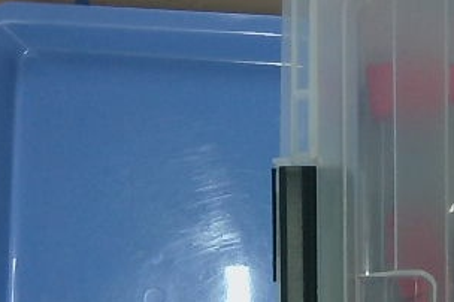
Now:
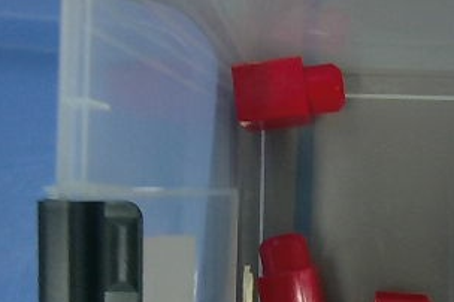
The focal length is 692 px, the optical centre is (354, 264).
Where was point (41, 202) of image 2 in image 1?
[279, 169]
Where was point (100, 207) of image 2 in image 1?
[322, 170]
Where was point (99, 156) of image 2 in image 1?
[315, 134]
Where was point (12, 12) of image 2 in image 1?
[184, 30]
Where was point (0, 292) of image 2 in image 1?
[168, 263]
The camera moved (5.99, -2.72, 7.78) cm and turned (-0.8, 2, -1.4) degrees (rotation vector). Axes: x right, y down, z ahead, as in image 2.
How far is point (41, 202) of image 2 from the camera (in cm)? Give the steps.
Match in image 1: (279, 169)
Lens distortion: small
With the camera's turn undone = (279, 169) rotated by (0.8, -2, 1.4) degrees = (257, 157)
Shift in x = 257 - 41 = 216 px
Pixels from centre = 257 - 354 = -97 px
Depth = (focal length * move right - pixels from centre * move ahead) / shift = (692 * 5.99 - (-97) * 7.78) / 216 = (4145.08 - (-754.66)) / 216 = 4899.74 / 216 = 22.7 cm
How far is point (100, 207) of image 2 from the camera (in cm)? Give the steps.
Match in image 1: (322, 170)
Lens distortion: small
With the camera's turn undone = (322, 170) rotated by (0.8, -2, 1.4) degrees = (300, 159)
Shift in x = 300 - 100 = 200 px
Pixels from centre = 300 - 354 = -54 px
Depth = (focal length * move right - pixels from centre * move ahead) / shift = (692 * 5.99 - (-54) * 7.78) / 200 = (4145.08 - (-420.12)) / 200 = 4565.2 / 200 = 22.8 cm
